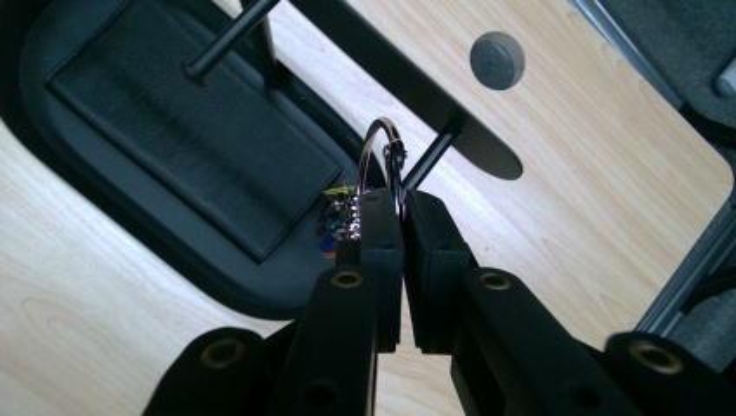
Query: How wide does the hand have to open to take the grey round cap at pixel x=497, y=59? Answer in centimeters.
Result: 5.0 centimeters
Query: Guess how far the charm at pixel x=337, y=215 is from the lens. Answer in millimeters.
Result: 294 millimeters
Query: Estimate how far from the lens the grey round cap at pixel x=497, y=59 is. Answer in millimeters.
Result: 318 millimeters
